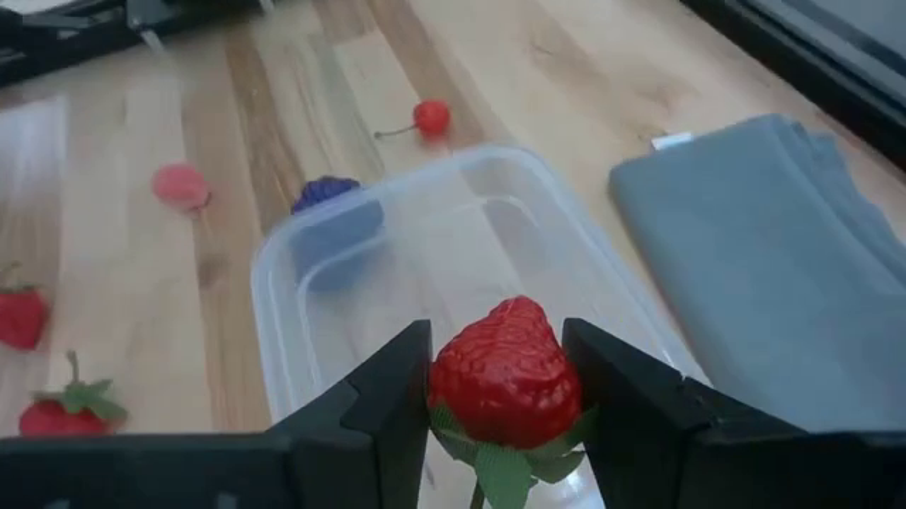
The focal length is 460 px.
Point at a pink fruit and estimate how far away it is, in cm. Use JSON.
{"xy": [177, 184], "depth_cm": 29.7}
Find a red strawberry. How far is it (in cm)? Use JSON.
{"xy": [504, 376], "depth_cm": 8.3}
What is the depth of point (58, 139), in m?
0.363
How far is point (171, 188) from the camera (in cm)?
29.6
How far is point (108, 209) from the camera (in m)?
0.316
